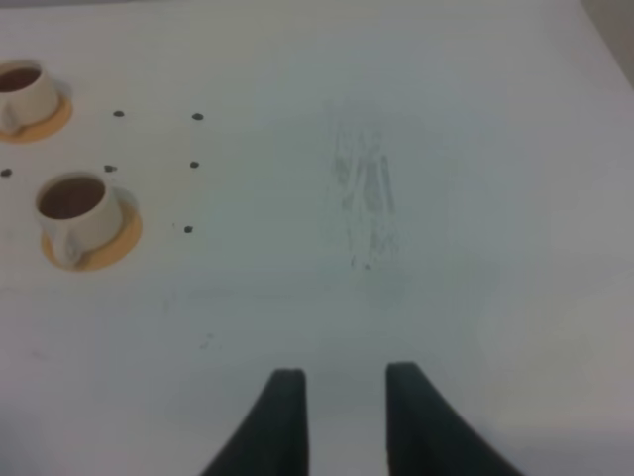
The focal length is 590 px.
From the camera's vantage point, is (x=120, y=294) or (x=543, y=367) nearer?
(x=543, y=367)

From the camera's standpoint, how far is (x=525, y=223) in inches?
18.02

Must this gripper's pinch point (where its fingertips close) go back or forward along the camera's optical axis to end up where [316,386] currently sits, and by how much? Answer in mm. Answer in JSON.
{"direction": "forward", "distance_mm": 258}

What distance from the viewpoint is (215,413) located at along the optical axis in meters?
0.37

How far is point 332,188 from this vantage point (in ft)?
1.60

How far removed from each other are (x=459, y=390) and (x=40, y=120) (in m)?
0.42

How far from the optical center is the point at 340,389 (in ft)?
1.23

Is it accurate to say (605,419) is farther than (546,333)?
No

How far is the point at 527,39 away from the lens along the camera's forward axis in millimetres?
611

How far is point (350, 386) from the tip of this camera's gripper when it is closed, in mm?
265

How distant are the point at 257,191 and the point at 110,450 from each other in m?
0.39

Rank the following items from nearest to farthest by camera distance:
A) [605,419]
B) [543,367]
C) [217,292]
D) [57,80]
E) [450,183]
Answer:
[605,419] → [543,367] → [217,292] → [450,183] → [57,80]

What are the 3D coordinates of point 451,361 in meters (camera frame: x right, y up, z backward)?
(0.088, -0.077, -0.386)

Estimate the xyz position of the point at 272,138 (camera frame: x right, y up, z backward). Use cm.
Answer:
(-3.7, 9.2, -52.9)

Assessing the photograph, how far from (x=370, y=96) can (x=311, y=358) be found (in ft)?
0.91

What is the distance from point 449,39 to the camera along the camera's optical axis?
0.61 metres

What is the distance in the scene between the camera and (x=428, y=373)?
15.00 inches

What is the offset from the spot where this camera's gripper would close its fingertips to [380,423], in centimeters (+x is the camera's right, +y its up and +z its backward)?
(3.5, -7.8, -24.0)

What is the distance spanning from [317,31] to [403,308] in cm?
35.3

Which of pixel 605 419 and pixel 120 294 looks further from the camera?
pixel 120 294

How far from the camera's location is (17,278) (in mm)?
439

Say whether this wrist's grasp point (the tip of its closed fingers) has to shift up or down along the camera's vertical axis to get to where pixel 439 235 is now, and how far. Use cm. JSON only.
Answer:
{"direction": "up", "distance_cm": 3.6}

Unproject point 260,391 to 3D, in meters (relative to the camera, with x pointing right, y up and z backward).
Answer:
(-0.035, -0.093, -0.376)

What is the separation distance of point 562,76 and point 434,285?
27.9 cm

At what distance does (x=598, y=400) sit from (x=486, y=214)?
37.6 centimetres

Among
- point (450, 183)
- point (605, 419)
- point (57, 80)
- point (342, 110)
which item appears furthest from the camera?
point (57, 80)

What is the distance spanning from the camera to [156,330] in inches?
16.04
